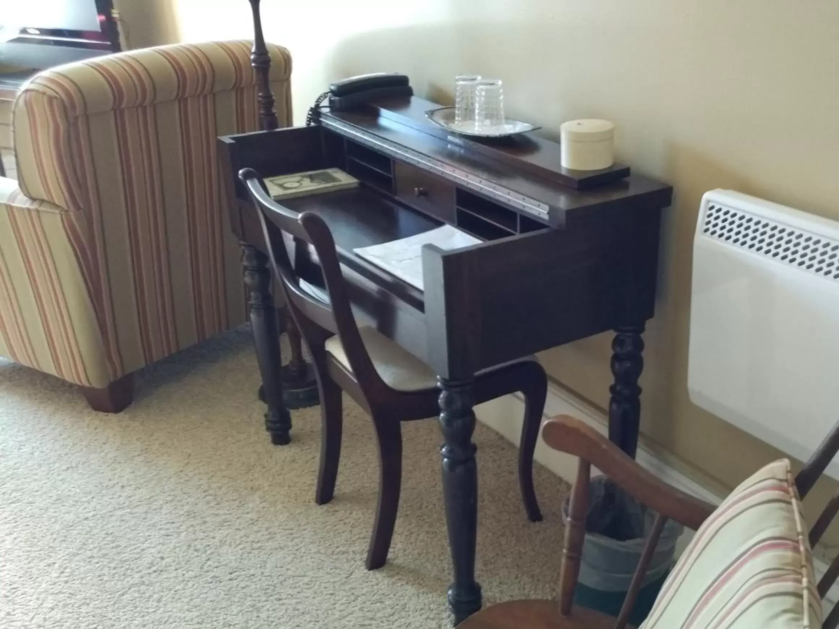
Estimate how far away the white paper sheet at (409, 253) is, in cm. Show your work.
Edges: (354, 252), (481, 242)
Real size ≈ 25.0 cm
Size in pixels = sqrt((481 - 354)^2 + (252 - 242)^2) = 127 px
Focal length ≈ 870 px
Depth = focal length * real size / size in pixels = 870 * 25.0 / 127 = 171.3 cm
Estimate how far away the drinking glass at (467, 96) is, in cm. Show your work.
Edges: (467, 75), (466, 124)
Real size ≈ 10.5 cm
Size in pixels = sqrt((467 - 466)^2 + (124 - 75)^2) = 49 px
Depth = focal length * real size / size in pixels = 870 * 10.5 / 49 = 186.4 cm
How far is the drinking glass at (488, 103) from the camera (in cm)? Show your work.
Edges: (489, 79), (489, 126)
Real size ≈ 10.0 cm
Size in pixels = 126 - 79 = 47 px
Depth = focal length * real size / size in pixels = 870 * 10.0 / 47 = 185.1 cm
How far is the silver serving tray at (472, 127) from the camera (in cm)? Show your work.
Edges: (426, 112), (530, 132)
Real size ≈ 22.4 cm
Size in pixels = sqrt((530 - 426)^2 + (132 - 112)^2) = 106 px
Depth = focal length * real size / size in pixels = 870 * 22.4 / 106 = 183.8 cm
